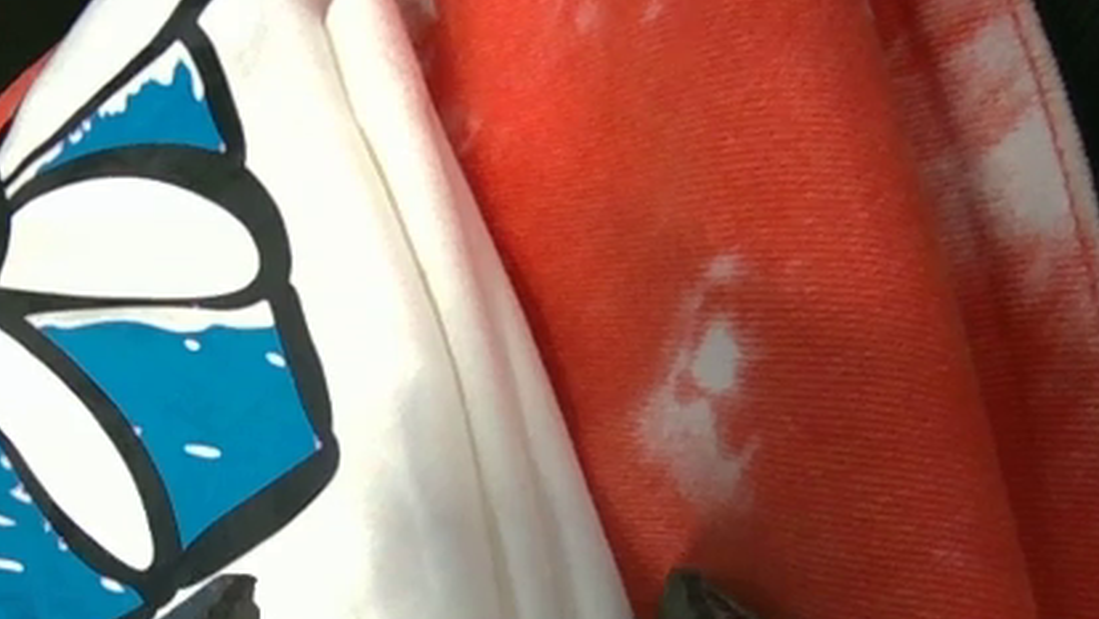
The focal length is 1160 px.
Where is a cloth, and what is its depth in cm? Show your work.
Location: (726, 33)
Opposite edges: (561, 398), (1096, 208)
Size in pixels = sqrt((1096 - 561)^2 + (398 - 208)^2) = 568 px
True size ≈ 6.7 cm
Depth = focal length * true size / size in pixels = 1160 * 6.7 / 568 = 13.7 cm
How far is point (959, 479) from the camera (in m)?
0.119
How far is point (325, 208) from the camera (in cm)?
16.8
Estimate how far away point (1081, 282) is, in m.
0.133
